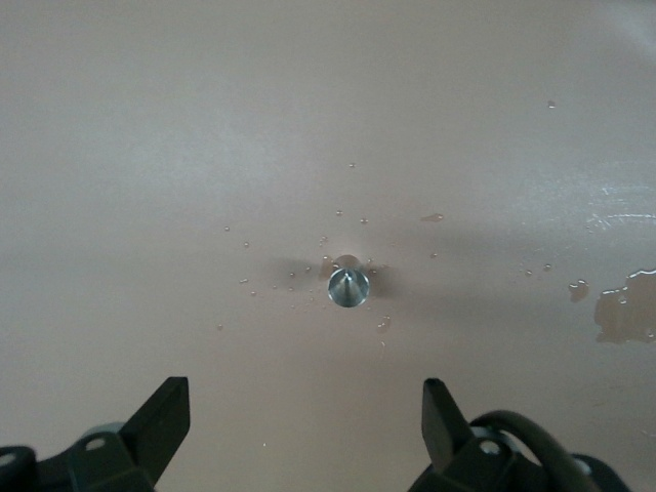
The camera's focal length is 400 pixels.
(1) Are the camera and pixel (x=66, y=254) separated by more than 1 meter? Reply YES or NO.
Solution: NO
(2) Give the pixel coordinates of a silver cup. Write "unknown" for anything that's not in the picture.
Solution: (x=347, y=288)
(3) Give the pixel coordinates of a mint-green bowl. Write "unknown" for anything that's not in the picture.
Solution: unknown
